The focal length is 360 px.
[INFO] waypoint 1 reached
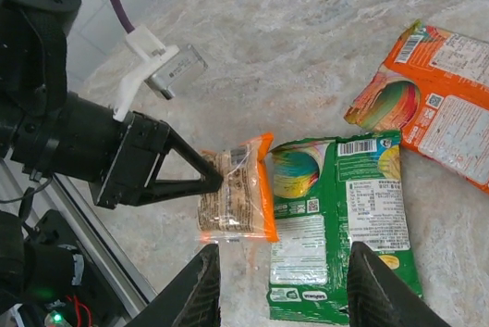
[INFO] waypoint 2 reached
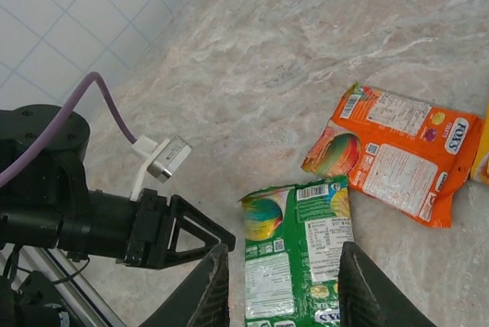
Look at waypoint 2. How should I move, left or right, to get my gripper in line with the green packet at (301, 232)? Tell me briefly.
Right, no doubt.

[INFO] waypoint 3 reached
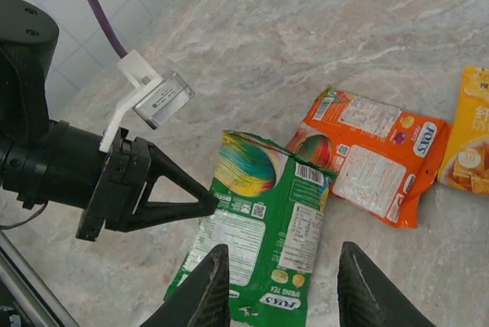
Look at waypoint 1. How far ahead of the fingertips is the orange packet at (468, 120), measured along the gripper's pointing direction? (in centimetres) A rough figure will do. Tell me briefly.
Something like 21 cm.

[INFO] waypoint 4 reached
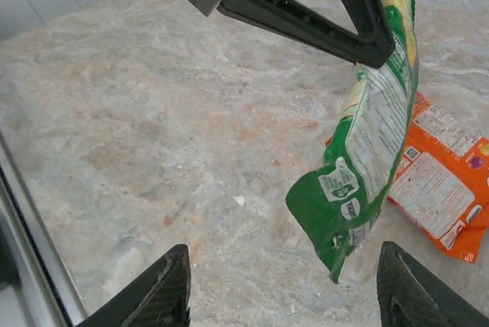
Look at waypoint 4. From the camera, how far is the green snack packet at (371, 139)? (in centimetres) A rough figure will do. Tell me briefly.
Close to 16 cm.

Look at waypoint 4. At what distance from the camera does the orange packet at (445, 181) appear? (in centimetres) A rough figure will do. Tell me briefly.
Roughly 34 cm from the viewpoint.

